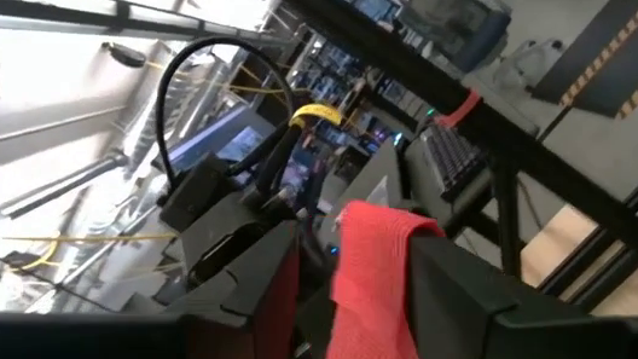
Q1. Point x=580, y=122 — depth? A rough figure will do.
A1. Point x=580, y=122 sits 208 cm from the camera.

Q2. What's the camera's distance to point x=224, y=214? A rough figure will do.
A2. From the viewpoint of this photo, point x=224, y=214 is 22 cm away.

Q3. Guess how far point x=567, y=250 is from the lens. A rough figure will do.
A3. Along the camera's viewing axis, point x=567, y=250 is 61 cm out.

Q4. Say which is nearer to the lens: point x=540, y=97 or point x=626, y=297.
A4. Checking point x=540, y=97 against point x=626, y=297, the one with less depth is point x=626, y=297.

Q5. Give me the depth of point x=596, y=148. A rough figure will do.
A5. The depth of point x=596, y=148 is 188 cm.

Q6. Tell me how far it is between point x=67, y=144 and point x=567, y=250. A rough figure will do.
A6. A string stretched from point x=67, y=144 to point x=567, y=250 would measure 425 cm.

